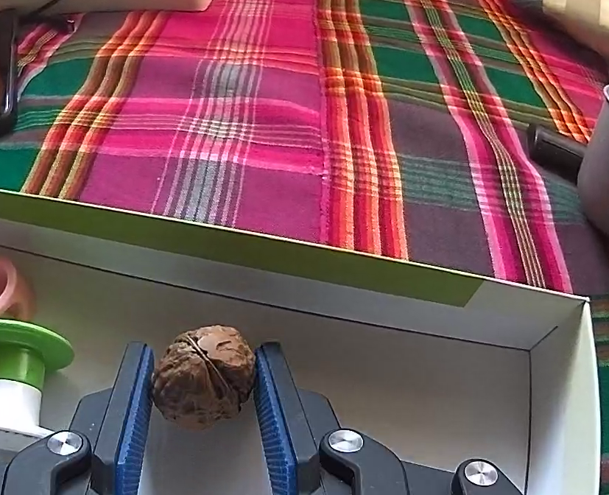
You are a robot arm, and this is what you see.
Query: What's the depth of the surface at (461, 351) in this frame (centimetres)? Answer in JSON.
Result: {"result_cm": 14.2}
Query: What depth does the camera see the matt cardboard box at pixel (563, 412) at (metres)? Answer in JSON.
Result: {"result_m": 0.111}
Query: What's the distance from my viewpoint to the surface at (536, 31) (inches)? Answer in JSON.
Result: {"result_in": 12.3}
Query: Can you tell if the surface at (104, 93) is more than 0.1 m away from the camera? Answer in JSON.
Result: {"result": true}
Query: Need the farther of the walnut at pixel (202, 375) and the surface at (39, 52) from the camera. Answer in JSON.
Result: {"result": "surface at (39, 52)"}
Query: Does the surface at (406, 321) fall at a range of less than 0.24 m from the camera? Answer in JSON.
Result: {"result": true}
